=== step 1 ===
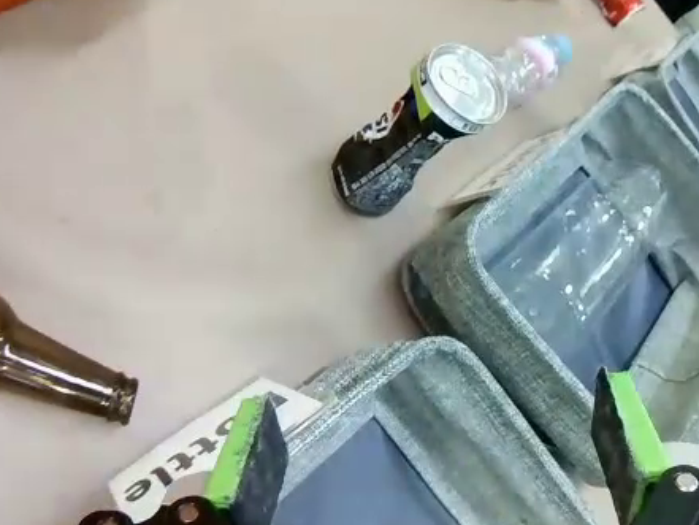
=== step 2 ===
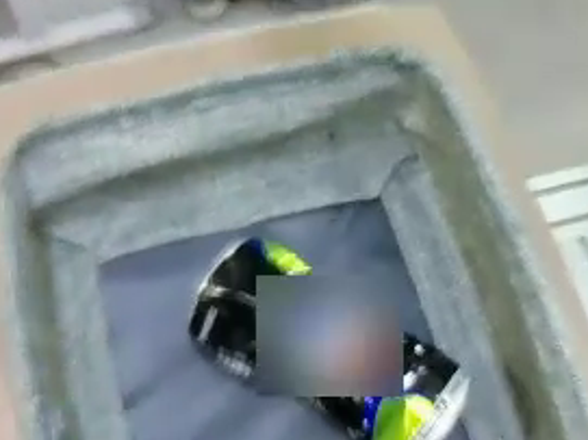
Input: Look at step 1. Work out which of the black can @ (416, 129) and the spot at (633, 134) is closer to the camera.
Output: The black can @ (416, 129).
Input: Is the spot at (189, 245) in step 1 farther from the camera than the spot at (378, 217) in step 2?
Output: Nope.
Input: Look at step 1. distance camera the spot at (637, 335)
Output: Approx. 471 millimetres.
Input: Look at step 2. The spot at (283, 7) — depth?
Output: Approx. 1690 millimetres.
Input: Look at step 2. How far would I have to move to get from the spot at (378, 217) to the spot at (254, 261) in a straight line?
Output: Approx. 94 millimetres.
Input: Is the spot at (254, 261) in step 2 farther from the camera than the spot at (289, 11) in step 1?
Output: Nope.
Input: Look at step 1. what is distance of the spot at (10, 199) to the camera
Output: Approx. 303 millimetres.
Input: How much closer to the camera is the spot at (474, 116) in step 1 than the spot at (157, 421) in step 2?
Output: 68 millimetres.
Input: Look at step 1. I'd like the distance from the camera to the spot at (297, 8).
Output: Approx. 439 millimetres.
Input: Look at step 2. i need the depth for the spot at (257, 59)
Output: Approx. 485 millimetres.
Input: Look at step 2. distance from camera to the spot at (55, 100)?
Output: Approx. 471 millimetres.
